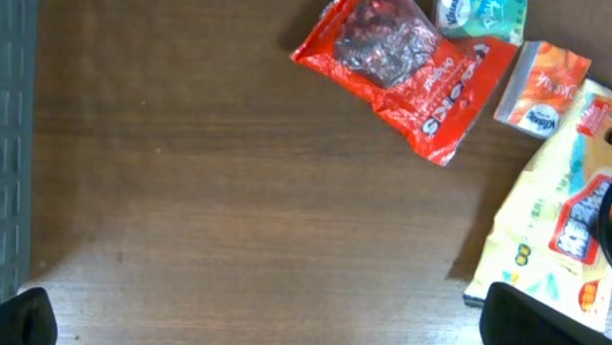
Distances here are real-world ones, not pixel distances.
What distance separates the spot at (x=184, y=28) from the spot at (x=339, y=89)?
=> 152 millimeters
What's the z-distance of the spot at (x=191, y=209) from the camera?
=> 404 millimeters
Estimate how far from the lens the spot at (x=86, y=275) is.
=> 403 millimeters
